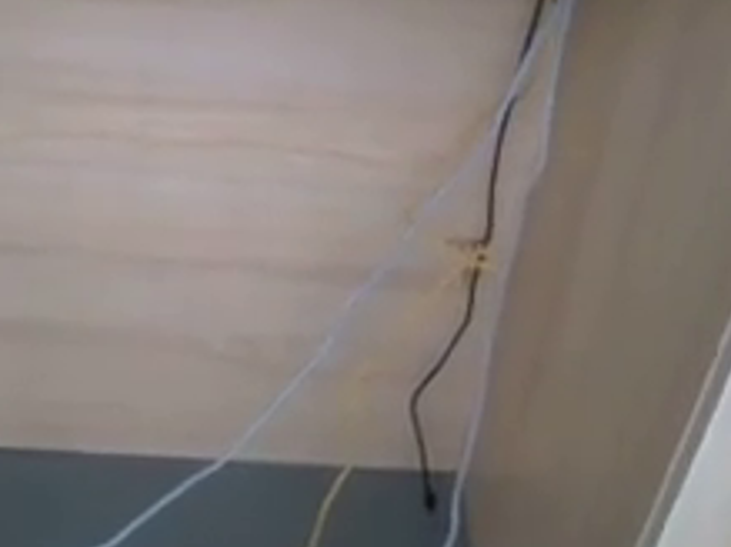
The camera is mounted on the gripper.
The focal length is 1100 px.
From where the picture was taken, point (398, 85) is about 104.1 centimetres away.
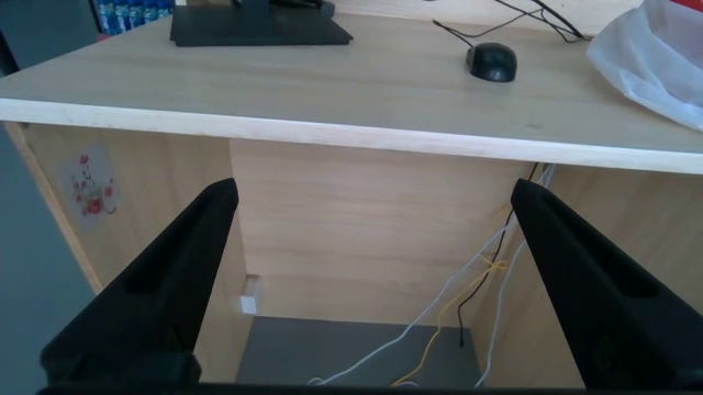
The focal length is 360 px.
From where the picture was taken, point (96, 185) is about 37.6 centimetres away.
